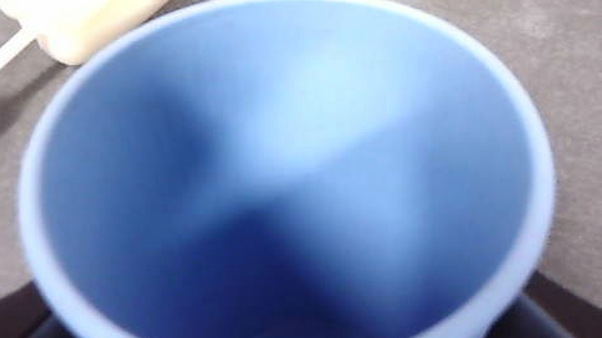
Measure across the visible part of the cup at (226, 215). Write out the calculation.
Real size ~ 6.9 cm
Edge pixels: (19, 215), (551, 215)
Size in pixels = 551 - 19 = 532 px
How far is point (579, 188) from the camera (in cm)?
19.9
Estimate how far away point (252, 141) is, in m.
0.12
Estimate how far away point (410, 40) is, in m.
0.10
